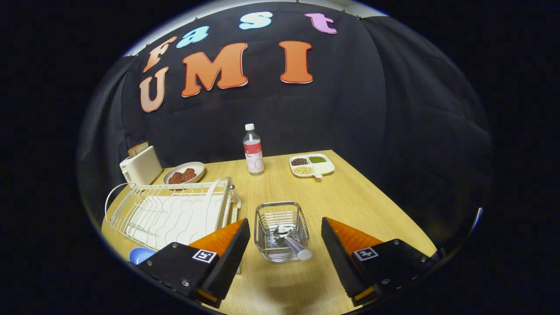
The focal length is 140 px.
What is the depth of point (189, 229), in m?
0.25
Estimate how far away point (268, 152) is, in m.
0.70
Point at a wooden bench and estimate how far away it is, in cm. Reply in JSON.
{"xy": [350, 205], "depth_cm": 30.8}
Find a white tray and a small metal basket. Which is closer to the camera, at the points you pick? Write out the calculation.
White tray: pixel (312, 165), depth ≈ 48.0 cm
Small metal basket: pixel (281, 230), depth ≈ 24.3 cm
Comparison: 24.3 < 48.0
Closer to the camera: small metal basket
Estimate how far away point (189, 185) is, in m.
0.31
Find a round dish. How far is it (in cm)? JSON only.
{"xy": [184, 173], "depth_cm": 47.7}
